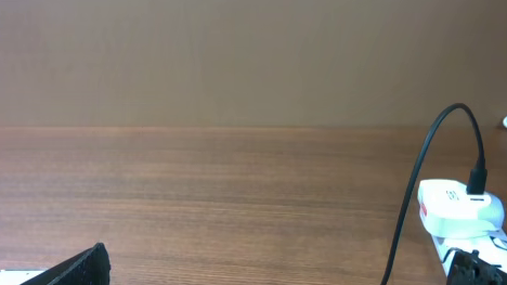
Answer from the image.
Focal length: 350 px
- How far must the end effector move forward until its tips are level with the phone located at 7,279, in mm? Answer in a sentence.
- In the pointing direction, the distance still to close between the jaws and the phone located at 7,279 is 176mm.
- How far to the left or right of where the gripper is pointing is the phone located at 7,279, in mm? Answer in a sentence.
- The side offset from the fingertips to the phone located at 7,279 works out to 264mm left.
